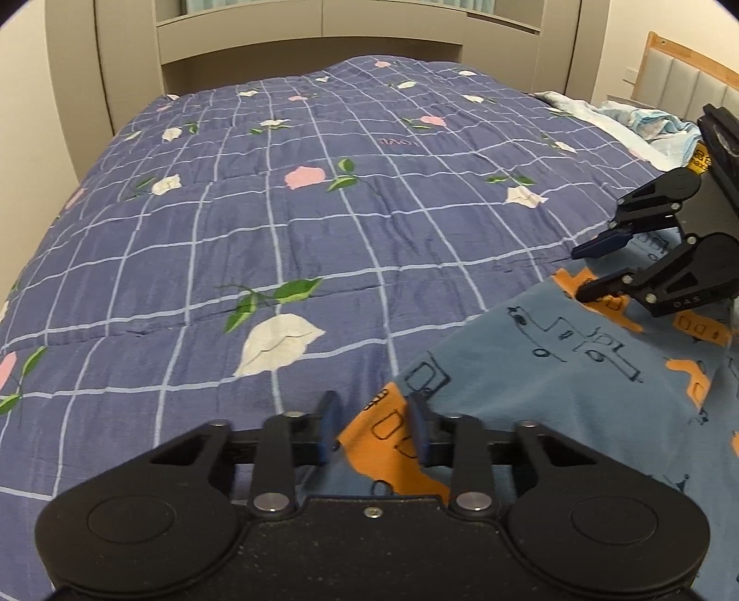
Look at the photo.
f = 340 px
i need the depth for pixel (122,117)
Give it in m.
1.015 meters

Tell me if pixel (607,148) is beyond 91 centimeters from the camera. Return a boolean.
false

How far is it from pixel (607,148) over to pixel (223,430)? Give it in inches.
27.9 inches

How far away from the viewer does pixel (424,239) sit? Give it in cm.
26.7 centimeters

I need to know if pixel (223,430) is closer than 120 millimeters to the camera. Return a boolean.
true

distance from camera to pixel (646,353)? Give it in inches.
6.4 inches

